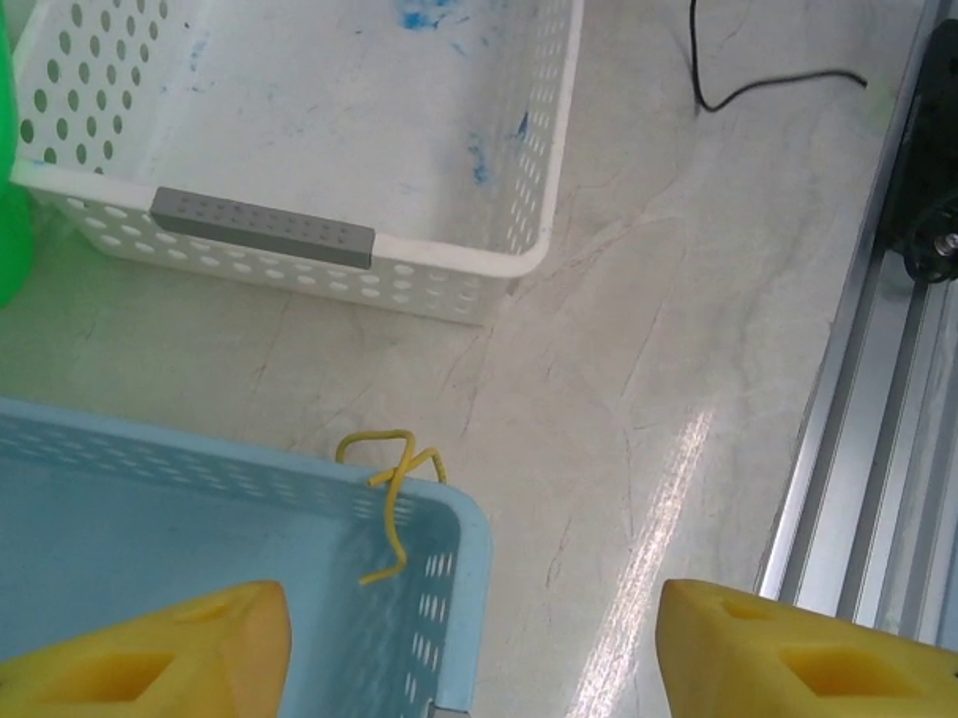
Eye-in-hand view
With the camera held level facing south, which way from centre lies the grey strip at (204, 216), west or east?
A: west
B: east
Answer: B: east
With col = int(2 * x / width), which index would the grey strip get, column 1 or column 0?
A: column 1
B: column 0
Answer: B: column 0
